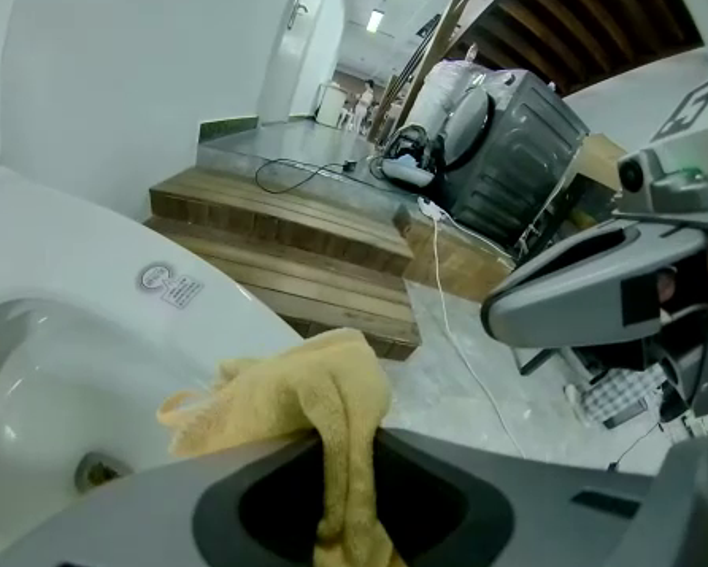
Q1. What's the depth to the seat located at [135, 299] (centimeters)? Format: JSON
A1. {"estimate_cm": 12.0}

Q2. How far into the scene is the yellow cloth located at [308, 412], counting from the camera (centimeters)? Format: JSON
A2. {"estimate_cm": 8.3}

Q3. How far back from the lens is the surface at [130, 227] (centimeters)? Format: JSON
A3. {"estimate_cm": 14.8}

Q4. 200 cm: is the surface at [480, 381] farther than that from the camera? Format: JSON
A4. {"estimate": false}

